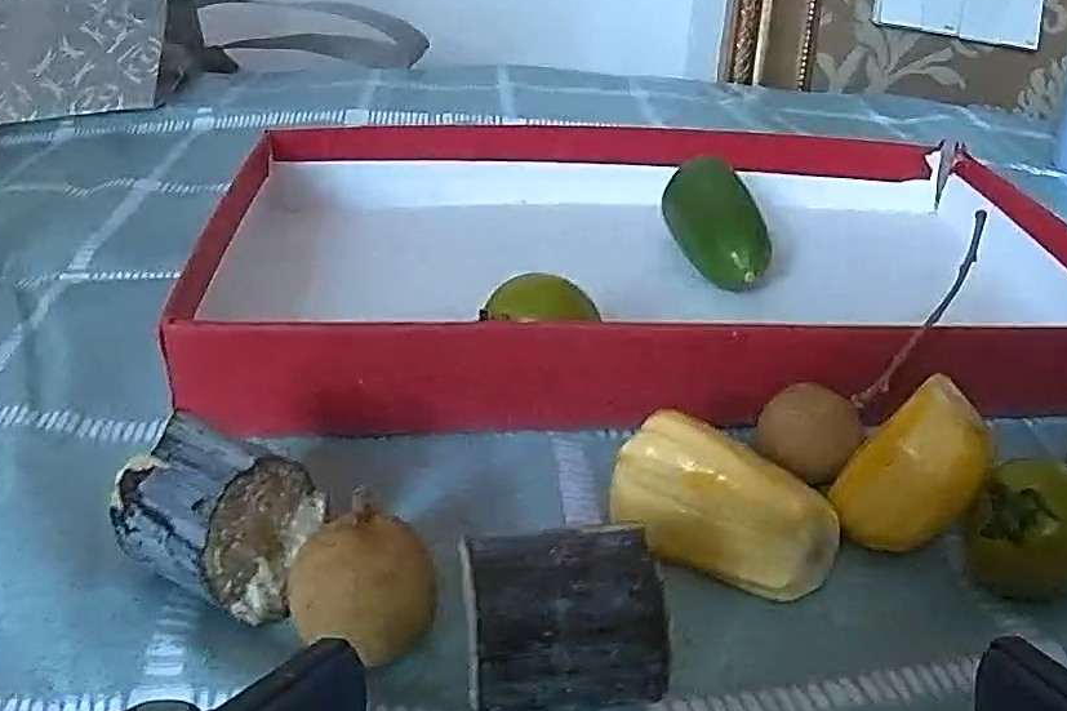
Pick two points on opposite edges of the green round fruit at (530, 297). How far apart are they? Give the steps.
True size ≈ 2.8 cm
Edges: (487, 297), (590, 297)
Apparent size = 590 - 487 = 103 px
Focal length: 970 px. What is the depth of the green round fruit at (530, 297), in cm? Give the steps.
Distance = focal length × true size / apparent size = 970 × 2.8 / 103 = 26.4 cm
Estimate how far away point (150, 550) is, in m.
0.173
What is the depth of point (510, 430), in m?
0.251
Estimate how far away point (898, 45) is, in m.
0.801
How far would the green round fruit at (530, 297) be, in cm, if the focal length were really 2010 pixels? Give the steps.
Distance = focal length × true size / apparent size = 2010 × 2.8 / 103 = 54.6 cm
